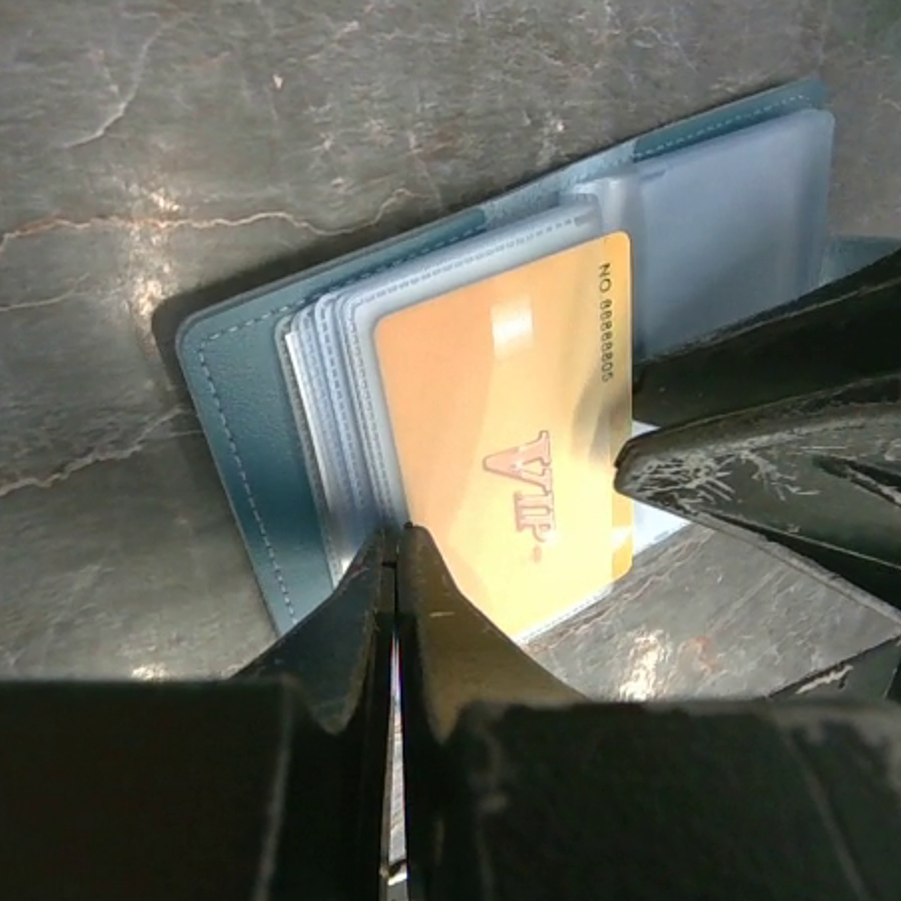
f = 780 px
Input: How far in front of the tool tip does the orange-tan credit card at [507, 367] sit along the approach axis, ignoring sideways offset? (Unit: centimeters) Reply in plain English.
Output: 2.3 cm ahead.
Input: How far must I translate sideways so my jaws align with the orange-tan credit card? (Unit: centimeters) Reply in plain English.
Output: About 2.1 cm to the right, I think.
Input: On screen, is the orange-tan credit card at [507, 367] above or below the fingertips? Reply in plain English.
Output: In the shot, the orange-tan credit card at [507, 367] is above the fingertips.
